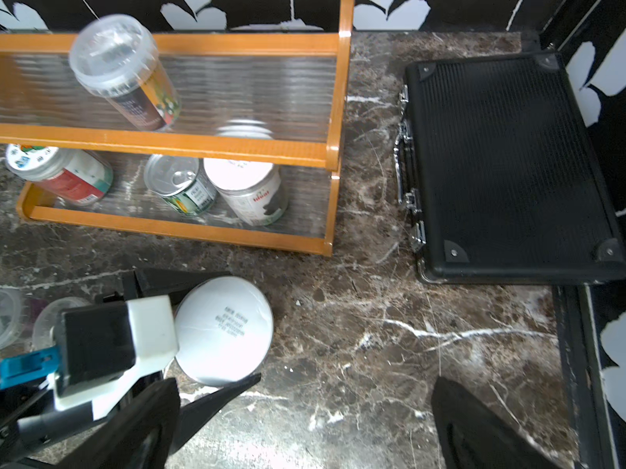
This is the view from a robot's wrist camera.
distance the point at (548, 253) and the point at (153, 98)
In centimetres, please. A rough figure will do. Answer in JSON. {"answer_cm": 43}
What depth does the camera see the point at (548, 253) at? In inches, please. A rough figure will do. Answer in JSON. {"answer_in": 12}
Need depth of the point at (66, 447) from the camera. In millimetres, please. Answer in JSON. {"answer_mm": 314}
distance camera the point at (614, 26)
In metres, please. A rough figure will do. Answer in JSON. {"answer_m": 0.40}
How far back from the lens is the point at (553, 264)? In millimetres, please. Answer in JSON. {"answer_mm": 294}
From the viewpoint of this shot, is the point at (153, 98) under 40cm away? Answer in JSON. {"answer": true}
